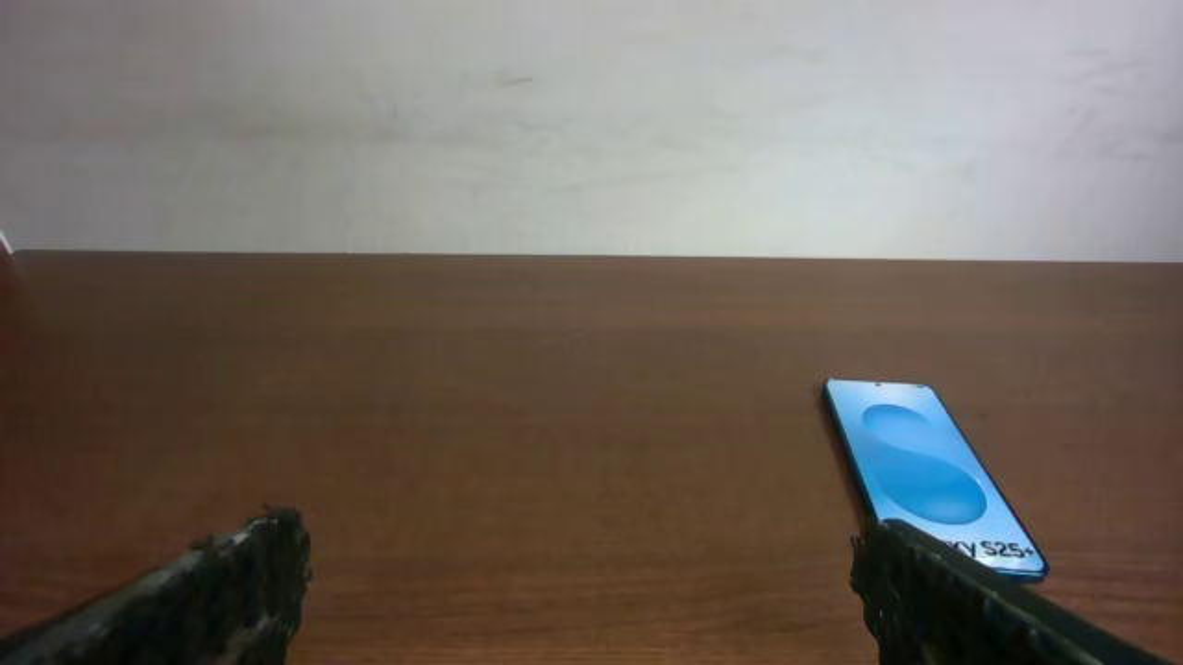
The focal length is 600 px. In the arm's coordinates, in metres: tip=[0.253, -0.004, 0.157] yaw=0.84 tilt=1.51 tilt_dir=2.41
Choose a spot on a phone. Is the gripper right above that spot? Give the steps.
Phone: pixel (926, 483)
Where the gripper would land: below the image
Error right in the image ≈ 0.192 m
Error up in the image ≈ 0.188 m
Image right, in the arm's axes = (cos(yaw), sin(yaw)) = (cos(0.84), sin(0.84)) = (0.667, 0.745)
Image up, in the arm's axes = (-sin(yaw), cos(yaw)) = (-0.745, 0.667)
Move = error right · image right + error up · image up = 0.192 · (0.667, 0.745) + 0.188 · (-0.745, 0.667) = (-0.012, 0.268) m
Target = tip + move = (0.253, -0.004) + (-0.012, 0.268) = (0.241, 0.264) m
Length of the move = √((-0.012)² + 0.268²) = 0.268 m
Lined up (within 0.02 m)? 0.268 ≥ 0.02, so no
